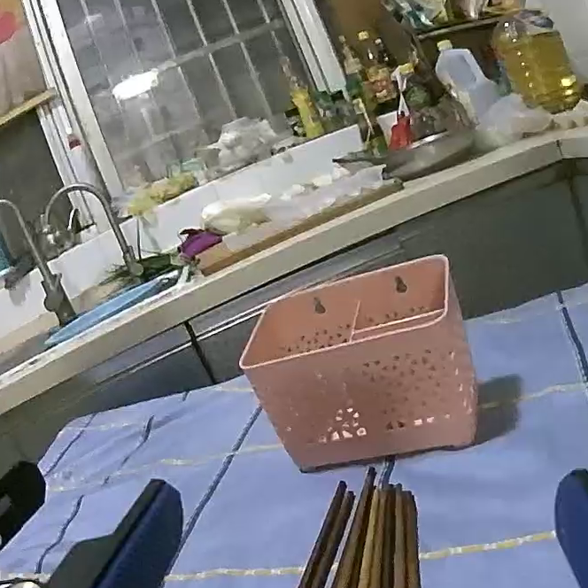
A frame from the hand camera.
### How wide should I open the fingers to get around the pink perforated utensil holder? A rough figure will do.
6 in

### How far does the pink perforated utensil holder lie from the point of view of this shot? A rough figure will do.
15 in

